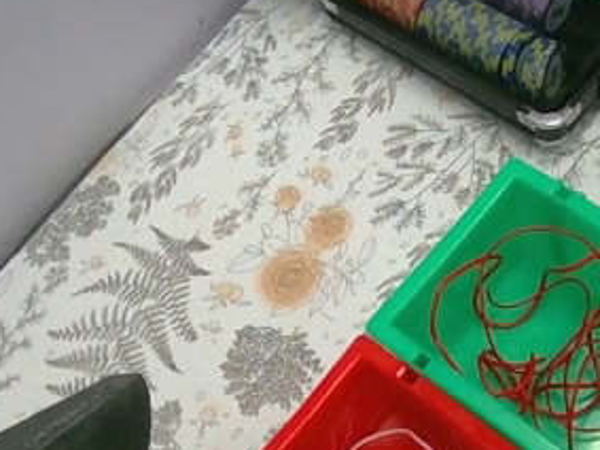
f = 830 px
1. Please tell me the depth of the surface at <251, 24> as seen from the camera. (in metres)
0.637
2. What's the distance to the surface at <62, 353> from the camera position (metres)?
0.548
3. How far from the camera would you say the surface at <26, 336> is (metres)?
0.563
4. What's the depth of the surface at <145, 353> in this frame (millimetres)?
530
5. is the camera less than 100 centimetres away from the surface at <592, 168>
yes
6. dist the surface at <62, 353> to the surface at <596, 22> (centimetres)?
40.1
